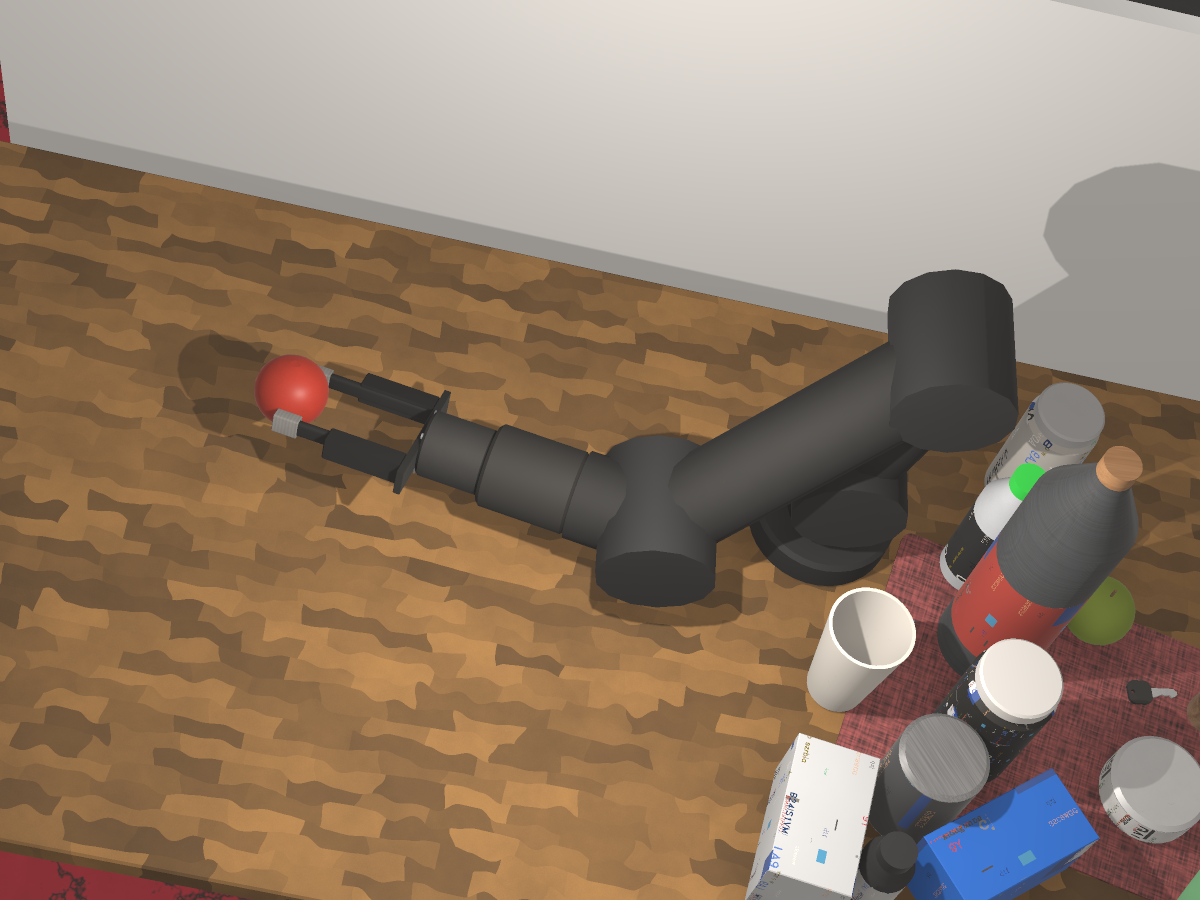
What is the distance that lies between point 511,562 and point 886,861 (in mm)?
409

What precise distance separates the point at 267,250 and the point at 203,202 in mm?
78

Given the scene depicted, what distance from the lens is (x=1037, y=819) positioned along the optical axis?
1.61 meters

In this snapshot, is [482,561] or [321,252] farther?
[321,252]

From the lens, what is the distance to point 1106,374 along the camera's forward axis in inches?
82.20

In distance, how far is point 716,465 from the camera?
1601 millimetres

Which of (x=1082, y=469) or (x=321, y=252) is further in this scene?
(x=321, y=252)

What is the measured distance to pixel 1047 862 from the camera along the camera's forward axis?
1.59 m

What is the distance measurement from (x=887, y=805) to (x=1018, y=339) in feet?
2.04

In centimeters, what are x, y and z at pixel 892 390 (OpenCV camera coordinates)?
(22.3, -4.5, 154.9)

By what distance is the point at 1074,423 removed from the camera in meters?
1.73

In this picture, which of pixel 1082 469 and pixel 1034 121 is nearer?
pixel 1082 469

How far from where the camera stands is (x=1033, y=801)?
1615 millimetres

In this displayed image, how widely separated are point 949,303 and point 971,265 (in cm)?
43.8

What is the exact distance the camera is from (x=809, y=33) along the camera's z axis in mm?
1734

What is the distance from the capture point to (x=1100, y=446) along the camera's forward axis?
1.90 m

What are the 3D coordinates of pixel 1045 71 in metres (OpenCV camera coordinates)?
(0.380, -0.322, 1.733)
